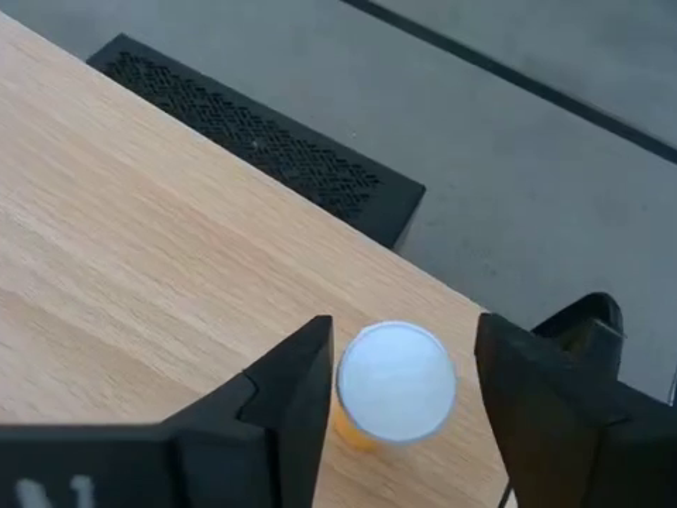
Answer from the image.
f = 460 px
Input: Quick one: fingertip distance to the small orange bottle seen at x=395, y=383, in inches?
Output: 0.6 in
